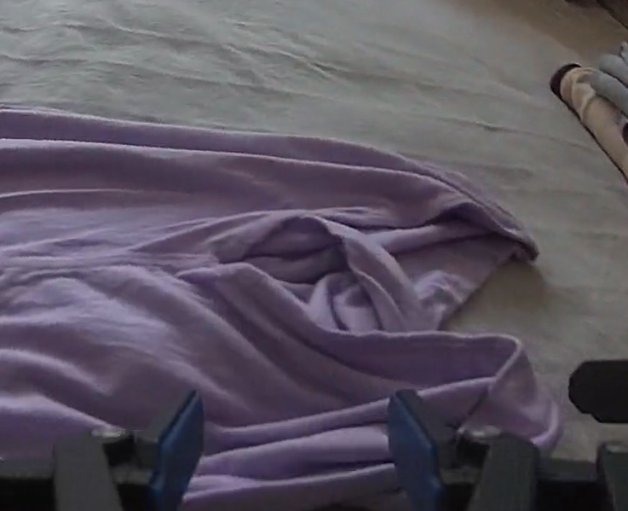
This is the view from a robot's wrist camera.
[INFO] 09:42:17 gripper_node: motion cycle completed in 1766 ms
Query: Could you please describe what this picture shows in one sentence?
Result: A crumpled light purple cloth item lies on a pale, wrinkled fabric surface, with dark gripper fingers with blue inner faces at the bottom edge and part of some other items at the upper right.
Query: Which of the point at (486, 242) or the point at (485, 138) is the shorter distance from the camera?
Result: point at (486, 242)
Query: how much farther is the point at (64, 7) compared to the crumpled lilac knit garment at (30, 267)
Answer in inches.
Result: 8.2
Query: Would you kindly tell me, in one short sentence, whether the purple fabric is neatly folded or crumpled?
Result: The purple fabric is crumpled.
Query: Please tell me the depth of the point at (235, 316) as seen from the camera. Answer in inches.
Result: 9.2
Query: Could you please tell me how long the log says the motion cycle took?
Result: 1766 ms
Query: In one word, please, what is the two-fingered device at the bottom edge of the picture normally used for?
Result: Gripping
